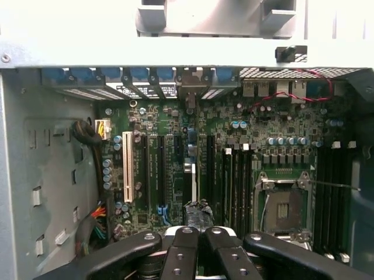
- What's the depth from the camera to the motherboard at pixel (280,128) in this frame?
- 29.1 cm
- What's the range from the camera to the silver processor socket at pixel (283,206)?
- 29.8 cm
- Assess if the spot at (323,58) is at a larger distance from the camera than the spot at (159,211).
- no
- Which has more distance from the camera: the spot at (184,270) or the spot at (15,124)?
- the spot at (15,124)
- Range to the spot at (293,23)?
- 29.8 cm
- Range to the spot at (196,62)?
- 13.4 cm
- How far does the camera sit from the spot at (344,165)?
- 29.5 cm
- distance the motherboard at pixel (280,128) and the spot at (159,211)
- 18.5 cm
